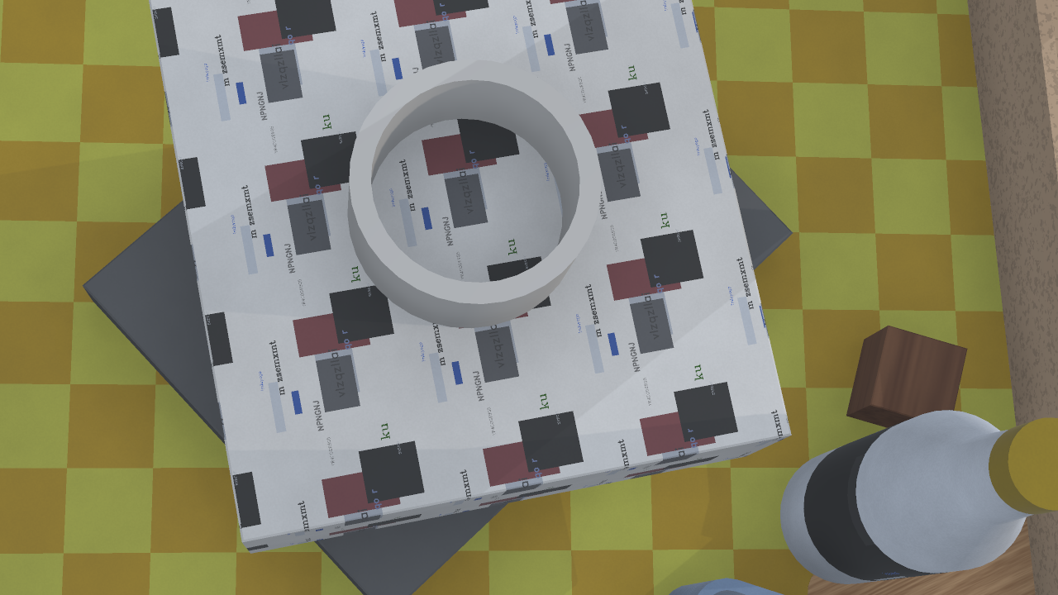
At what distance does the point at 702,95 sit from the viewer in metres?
0.699

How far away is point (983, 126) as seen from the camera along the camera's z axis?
830mm

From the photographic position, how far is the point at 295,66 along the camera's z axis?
26.86 inches

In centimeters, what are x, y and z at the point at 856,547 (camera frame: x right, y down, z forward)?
(13.0, 9.9, 69.0)

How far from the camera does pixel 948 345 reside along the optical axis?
769mm

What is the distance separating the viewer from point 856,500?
670mm

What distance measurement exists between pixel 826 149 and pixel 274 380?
0.999 feet

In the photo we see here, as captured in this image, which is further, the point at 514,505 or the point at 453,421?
the point at 514,505

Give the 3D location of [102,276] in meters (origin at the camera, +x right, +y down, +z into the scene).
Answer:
(-0.180, -0.009, 0.735)

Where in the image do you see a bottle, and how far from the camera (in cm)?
[920,497], 62.5 cm

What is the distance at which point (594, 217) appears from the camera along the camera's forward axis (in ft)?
2.080

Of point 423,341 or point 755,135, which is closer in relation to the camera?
point 423,341

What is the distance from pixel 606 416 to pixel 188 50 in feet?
0.708

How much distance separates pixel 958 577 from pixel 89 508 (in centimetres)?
38.6

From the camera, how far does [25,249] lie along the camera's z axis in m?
0.768

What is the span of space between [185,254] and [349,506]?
15.4cm

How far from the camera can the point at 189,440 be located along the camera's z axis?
2.494ft

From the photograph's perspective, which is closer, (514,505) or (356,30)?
(356,30)
